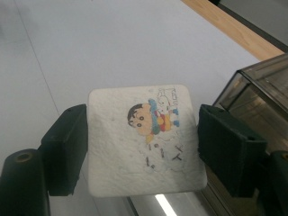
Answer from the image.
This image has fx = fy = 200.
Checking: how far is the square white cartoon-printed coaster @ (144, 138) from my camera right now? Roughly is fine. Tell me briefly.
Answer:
It's 9 centimeters away.
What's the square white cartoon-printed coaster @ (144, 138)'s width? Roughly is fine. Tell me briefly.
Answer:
Around 5 centimeters, I'd say.
